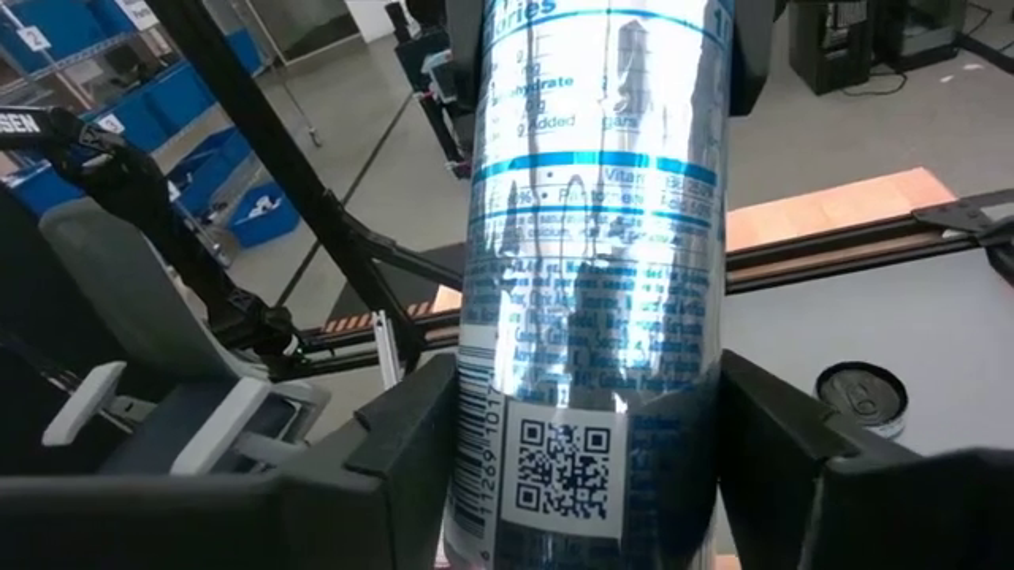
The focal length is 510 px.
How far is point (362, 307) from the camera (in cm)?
245.9
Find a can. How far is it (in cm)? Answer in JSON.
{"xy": [582, 493], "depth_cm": 7.7}
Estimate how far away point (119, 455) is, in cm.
130.5
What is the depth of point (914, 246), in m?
0.595
